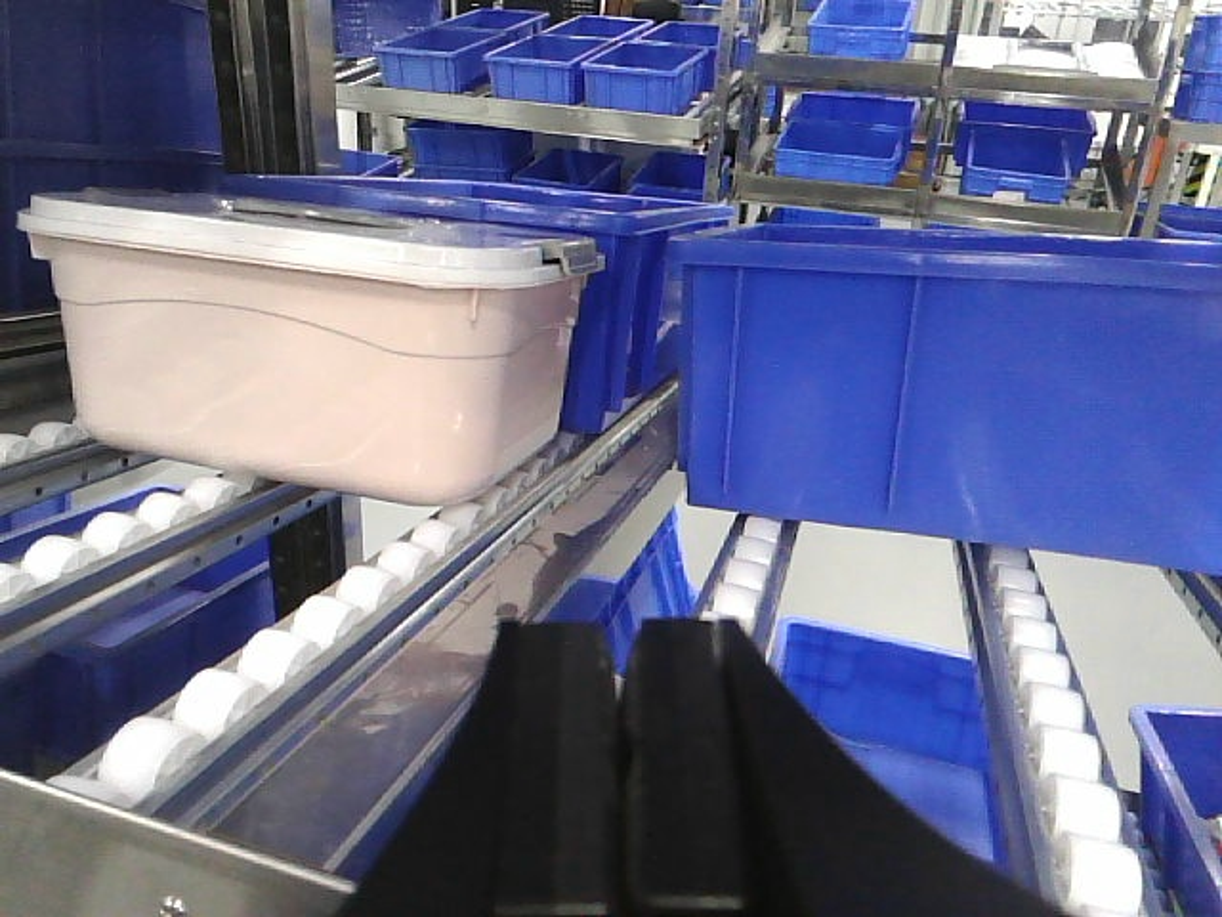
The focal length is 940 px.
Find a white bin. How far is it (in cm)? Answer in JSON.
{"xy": [308, 344], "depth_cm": 50.6}
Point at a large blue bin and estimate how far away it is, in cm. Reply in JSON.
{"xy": [946, 383], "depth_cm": 54.3}
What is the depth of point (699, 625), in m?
0.114
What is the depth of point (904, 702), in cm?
132.2
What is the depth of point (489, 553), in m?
0.498
